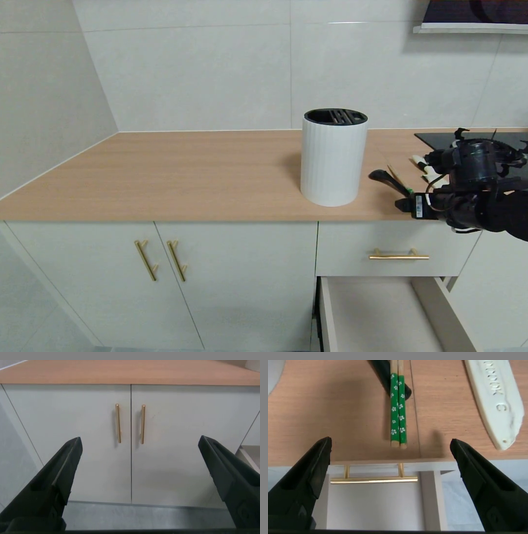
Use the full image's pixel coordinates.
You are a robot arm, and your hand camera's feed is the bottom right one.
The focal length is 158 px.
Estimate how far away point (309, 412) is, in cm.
17.8
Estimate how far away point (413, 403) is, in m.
0.18
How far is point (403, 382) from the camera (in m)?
0.17
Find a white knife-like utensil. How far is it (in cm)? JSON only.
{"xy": [494, 401], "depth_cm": 17.0}
